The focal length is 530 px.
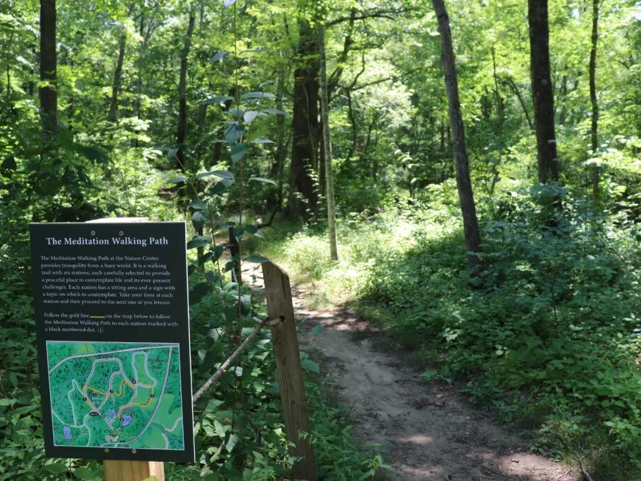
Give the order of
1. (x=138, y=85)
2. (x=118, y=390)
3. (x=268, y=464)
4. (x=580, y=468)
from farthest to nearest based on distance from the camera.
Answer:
(x=138, y=85) > (x=580, y=468) > (x=268, y=464) > (x=118, y=390)

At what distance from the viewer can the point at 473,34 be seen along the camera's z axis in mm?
19015

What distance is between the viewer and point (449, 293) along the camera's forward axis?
8292mm

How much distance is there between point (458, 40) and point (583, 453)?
1795 cm

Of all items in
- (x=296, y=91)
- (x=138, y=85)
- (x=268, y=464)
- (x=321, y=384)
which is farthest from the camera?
(x=138, y=85)

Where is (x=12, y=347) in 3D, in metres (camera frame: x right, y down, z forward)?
(-2.28, 0.79, 3.87)

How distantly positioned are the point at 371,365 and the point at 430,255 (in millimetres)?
3854

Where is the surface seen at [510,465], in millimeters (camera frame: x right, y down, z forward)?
(1636, 1942, 4628)

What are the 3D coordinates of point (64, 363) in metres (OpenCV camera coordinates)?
(-1.00, 0.48, 2.04)

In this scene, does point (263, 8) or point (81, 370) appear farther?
point (263, 8)

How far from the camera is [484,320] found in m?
7.11

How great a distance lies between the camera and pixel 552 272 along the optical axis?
7039 millimetres

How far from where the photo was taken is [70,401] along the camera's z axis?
6.70 ft

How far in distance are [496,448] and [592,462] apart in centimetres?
85

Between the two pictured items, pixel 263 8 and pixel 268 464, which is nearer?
pixel 268 464

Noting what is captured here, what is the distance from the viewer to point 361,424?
5.41m

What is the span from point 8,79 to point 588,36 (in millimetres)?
12438

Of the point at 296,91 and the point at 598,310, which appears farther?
the point at 296,91

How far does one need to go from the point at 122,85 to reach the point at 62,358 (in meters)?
24.9

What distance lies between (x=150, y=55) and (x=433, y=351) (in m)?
21.6

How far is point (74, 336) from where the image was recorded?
203cm

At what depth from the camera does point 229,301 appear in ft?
12.5

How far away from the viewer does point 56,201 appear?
6.27 meters
